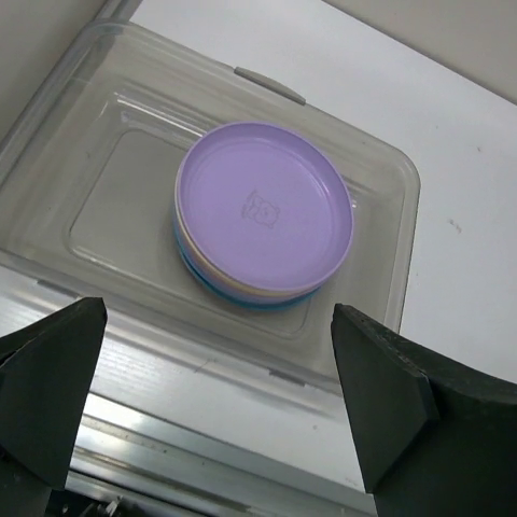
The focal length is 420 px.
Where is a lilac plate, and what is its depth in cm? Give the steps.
Pixel: (265, 204)
Opposite edges: (203, 138), (328, 276)
Apparent size = √((328 - 203)² + (276 - 138)²) = 186 px
Real size ≈ 19.7 cm
Depth = focal length · real size / apparent size = 420 · 19.7 / 186 = 44.5 cm
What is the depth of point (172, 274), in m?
0.476
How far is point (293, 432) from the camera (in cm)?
45.5
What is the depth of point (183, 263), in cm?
48.3
